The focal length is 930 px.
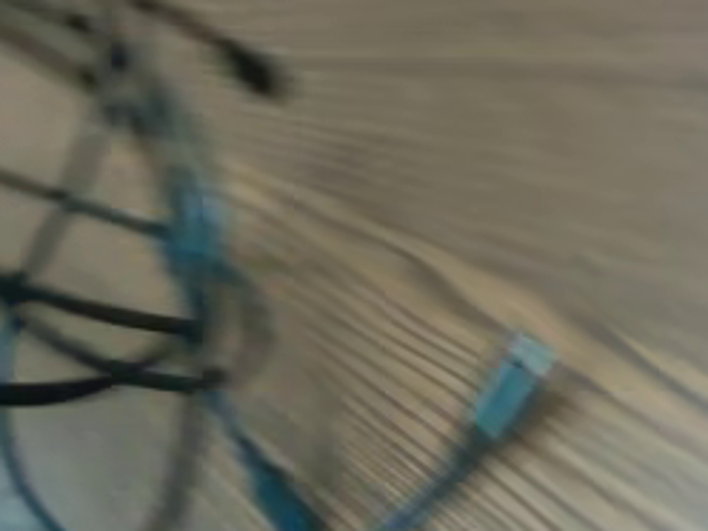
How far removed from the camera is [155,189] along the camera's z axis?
411 millimetres

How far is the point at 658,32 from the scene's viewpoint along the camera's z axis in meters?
0.293

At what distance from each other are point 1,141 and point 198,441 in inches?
11.00

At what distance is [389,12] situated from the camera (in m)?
0.373

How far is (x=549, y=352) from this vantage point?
0.862 feet

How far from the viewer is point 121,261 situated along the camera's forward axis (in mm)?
402

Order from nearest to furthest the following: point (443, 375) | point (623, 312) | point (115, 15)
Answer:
1. point (623, 312)
2. point (443, 375)
3. point (115, 15)

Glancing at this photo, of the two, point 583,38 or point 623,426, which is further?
point 583,38

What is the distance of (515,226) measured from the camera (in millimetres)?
290

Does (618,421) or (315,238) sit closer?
(618,421)

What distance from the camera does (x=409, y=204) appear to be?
0.319m

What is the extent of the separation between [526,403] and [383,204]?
9.7cm

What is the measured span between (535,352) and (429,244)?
0.191 feet

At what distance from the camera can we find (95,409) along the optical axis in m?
0.366

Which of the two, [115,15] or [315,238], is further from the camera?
[115,15]

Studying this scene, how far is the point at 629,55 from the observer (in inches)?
11.64

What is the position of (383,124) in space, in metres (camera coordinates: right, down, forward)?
(0.010, -0.051, 0.345)

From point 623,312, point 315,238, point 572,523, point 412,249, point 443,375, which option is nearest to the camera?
point 572,523

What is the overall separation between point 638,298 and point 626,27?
9.5 cm

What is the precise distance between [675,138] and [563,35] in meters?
0.062

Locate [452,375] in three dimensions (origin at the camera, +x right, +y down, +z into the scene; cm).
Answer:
(2.9, 3.3, 27.7)

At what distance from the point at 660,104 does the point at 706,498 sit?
0.388ft

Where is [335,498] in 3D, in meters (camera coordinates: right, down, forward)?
(-0.006, 0.072, 0.279)
